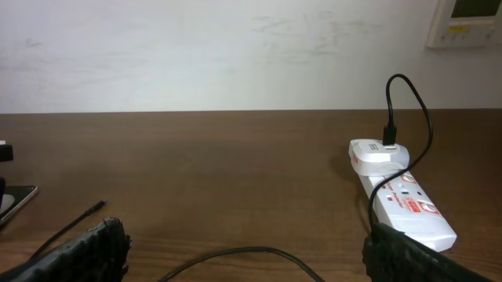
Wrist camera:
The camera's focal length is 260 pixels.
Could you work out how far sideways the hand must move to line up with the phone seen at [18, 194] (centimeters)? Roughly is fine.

left 35 cm

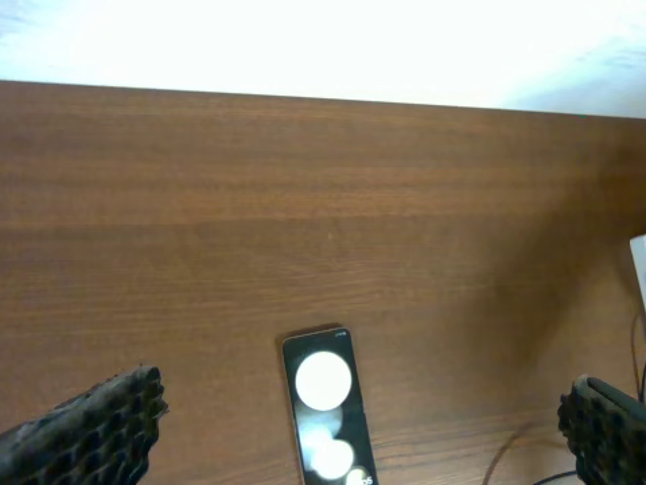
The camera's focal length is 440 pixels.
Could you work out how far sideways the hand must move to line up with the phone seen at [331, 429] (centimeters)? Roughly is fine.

left 4 cm

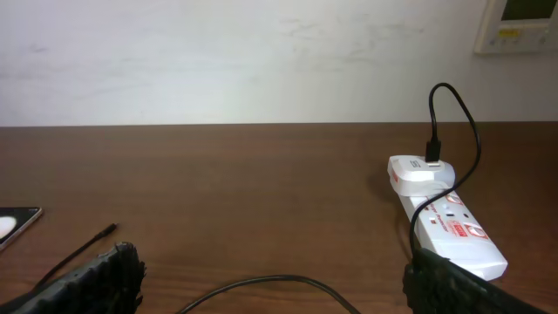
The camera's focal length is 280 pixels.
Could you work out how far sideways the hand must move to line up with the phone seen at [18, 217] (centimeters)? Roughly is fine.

left 35 cm

